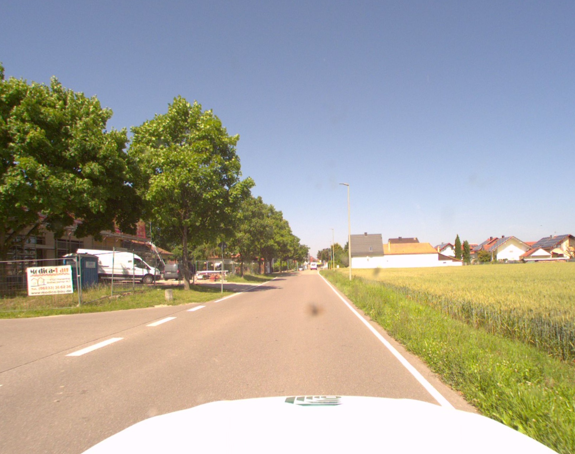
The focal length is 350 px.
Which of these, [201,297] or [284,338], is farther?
[201,297]

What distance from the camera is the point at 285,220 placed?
6428 centimetres

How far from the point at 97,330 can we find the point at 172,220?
10.1m

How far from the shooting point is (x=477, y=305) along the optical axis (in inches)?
311

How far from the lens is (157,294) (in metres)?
16.2

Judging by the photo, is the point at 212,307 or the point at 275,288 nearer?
the point at 212,307

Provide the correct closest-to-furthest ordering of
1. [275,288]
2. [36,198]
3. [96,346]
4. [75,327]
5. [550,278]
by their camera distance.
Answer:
[96,346], [75,327], [36,198], [550,278], [275,288]

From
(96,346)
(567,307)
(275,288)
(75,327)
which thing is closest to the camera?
(567,307)

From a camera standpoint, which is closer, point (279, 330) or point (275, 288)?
point (279, 330)

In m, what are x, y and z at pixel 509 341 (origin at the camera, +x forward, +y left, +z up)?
(5.82, -4.01, -2.03)

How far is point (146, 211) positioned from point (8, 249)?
20.1 ft

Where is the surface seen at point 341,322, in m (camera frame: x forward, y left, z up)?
(8.99, -1.46, -2.54)

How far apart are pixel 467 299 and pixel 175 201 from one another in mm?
16309

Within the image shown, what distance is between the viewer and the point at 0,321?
11.5 metres

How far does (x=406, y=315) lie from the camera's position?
7590mm

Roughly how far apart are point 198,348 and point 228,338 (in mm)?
974

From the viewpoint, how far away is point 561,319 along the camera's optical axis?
5.03m

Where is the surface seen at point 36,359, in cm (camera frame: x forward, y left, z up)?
(602, 428, -226)

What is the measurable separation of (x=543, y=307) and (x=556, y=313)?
15.5 inches

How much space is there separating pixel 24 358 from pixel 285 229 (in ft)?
176

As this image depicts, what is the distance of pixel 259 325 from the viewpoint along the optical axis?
8918mm

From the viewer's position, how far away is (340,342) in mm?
6693

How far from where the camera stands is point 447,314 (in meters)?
8.65
